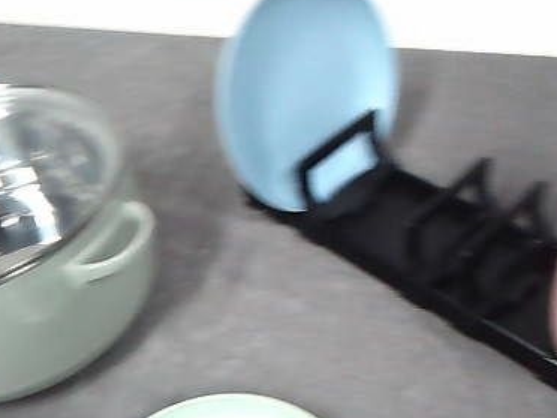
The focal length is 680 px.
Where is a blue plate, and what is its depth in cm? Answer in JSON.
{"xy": [307, 65], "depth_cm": 60.9}
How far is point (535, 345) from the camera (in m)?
0.51
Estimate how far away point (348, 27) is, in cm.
61.2
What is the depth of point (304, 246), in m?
0.62
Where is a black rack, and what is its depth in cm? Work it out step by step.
Pixel: (473, 259)
Edge pixels: (452, 324), (537, 183)
Size in pixels = √((537 − 452)² + (324 − 183)²) = 165 px
Real size ≈ 12.7 cm
Distance = focal length × real size / size in pixels = 680 × 12.7 / 165 = 52.3 cm
